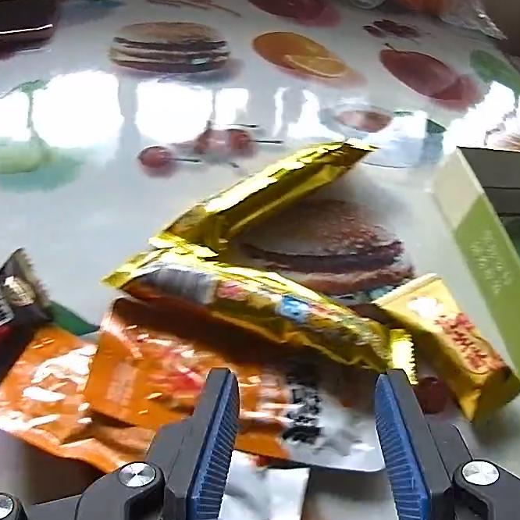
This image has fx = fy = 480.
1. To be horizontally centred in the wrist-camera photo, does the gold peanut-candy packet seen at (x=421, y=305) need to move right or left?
left
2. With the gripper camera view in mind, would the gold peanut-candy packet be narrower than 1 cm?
no
